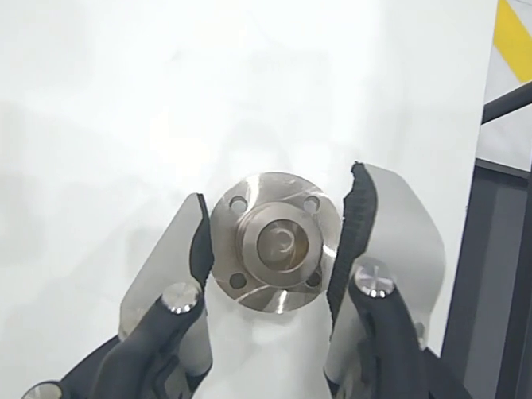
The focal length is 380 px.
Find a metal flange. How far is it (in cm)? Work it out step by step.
Position in the image: (277, 272)
Edge pixels: (276, 172), (276, 313)
Span in the image = 313 - 172 = 141 px
Actual span ≈ 5.0 cm
Distance from the camera = focal length · actual span / span in the image = 380 · 5.0 / 141 = 13.5 cm
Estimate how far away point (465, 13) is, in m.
0.174
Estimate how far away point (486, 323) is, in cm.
81.8
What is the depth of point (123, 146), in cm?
15.7
